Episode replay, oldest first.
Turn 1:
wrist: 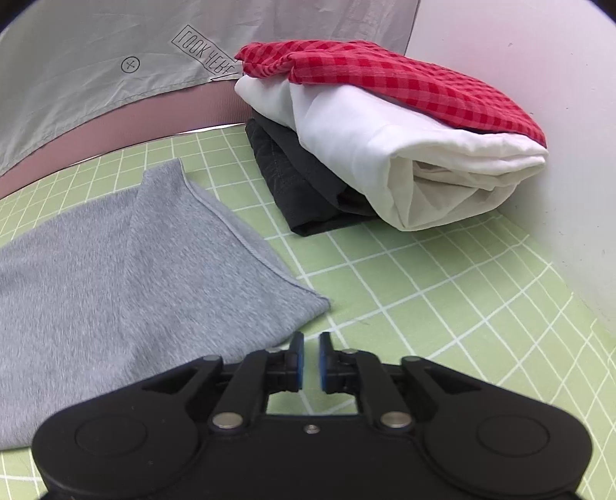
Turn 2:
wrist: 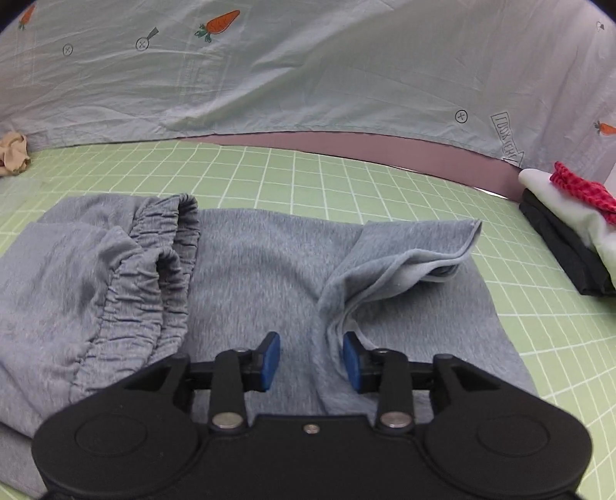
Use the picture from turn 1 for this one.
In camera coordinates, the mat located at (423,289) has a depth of twenty-one centimetres.
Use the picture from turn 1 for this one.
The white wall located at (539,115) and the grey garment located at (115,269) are forty-five centimetres apart.
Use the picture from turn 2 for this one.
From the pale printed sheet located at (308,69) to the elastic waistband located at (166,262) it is thirty-eight centimetres.
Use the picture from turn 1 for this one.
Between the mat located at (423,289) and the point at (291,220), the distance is twelve centimetres.
